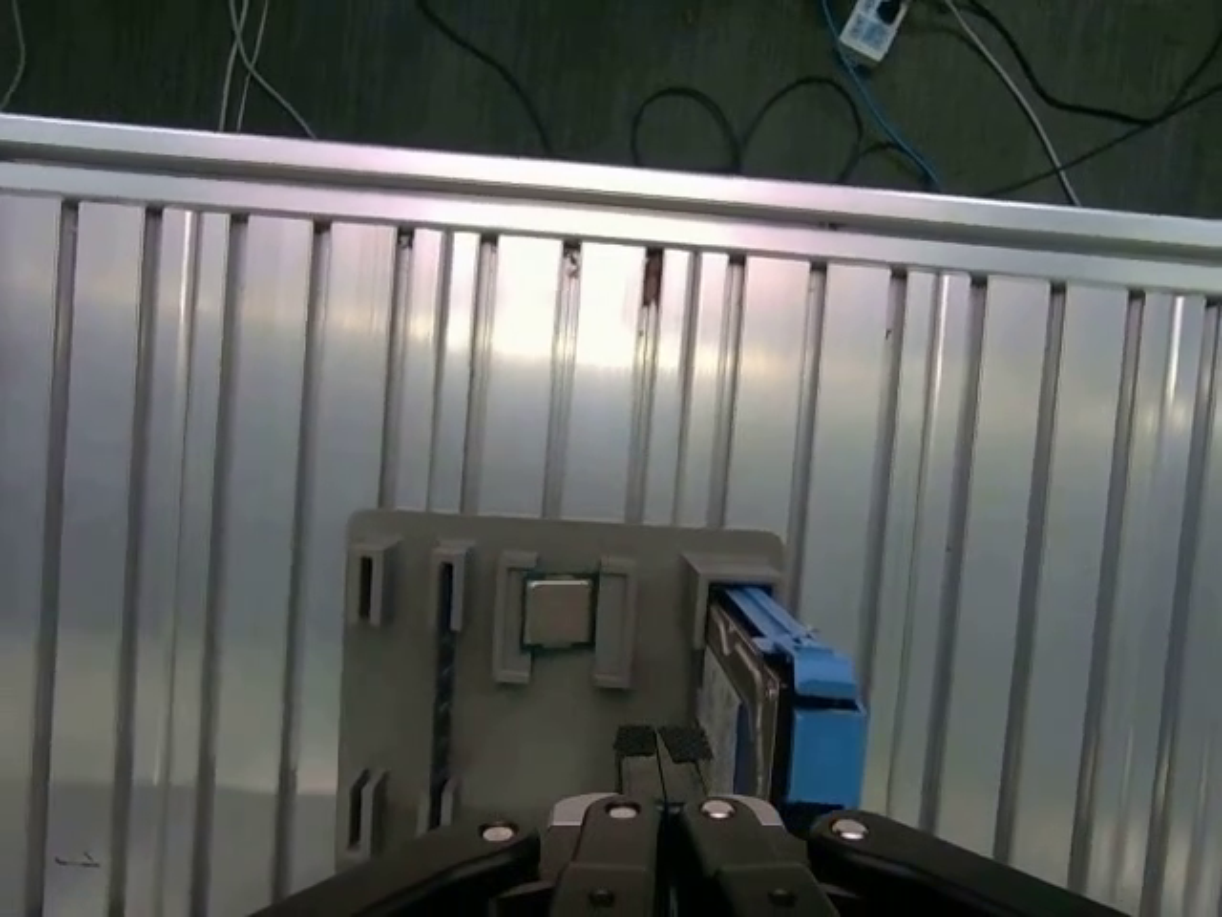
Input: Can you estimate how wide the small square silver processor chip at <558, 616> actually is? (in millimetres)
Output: 31mm
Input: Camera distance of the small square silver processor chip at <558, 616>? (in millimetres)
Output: 353mm
